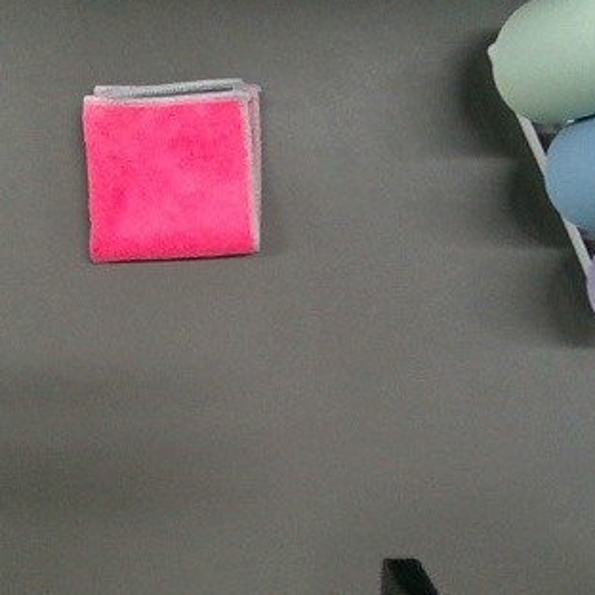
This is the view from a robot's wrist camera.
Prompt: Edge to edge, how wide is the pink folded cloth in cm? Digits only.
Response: 11.9

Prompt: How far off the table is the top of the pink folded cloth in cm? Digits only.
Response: 2.5

